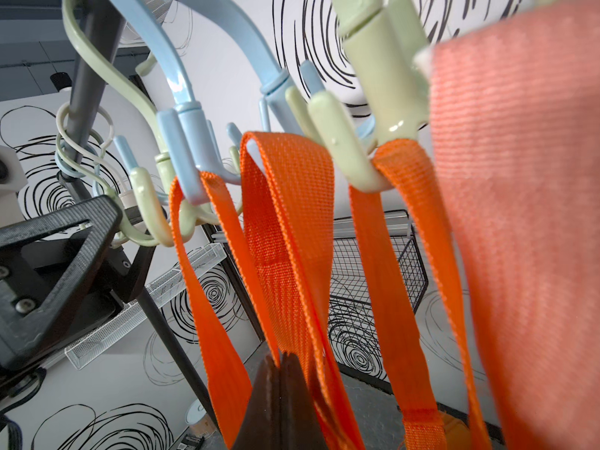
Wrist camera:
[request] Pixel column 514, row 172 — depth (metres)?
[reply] around 0.053 metres
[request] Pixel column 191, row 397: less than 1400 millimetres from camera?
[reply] yes
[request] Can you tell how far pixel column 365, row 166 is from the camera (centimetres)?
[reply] around 6.7 centimetres
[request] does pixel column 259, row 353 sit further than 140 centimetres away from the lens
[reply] no
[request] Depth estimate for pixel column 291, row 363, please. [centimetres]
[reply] around 8.5 centimetres
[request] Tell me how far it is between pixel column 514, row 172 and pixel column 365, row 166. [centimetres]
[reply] around 2.9 centimetres
